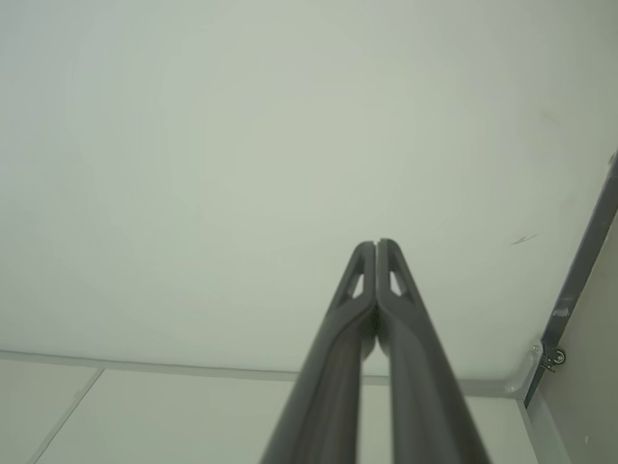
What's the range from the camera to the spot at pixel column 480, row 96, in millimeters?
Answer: 622mm
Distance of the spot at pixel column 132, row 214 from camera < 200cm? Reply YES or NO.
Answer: YES
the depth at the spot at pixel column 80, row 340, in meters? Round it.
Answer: 1.10m
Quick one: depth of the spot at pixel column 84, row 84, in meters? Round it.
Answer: 0.71m
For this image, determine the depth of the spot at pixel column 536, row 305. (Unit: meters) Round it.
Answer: 0.84m
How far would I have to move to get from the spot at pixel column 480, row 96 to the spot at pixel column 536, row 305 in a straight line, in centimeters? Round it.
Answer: 55cm
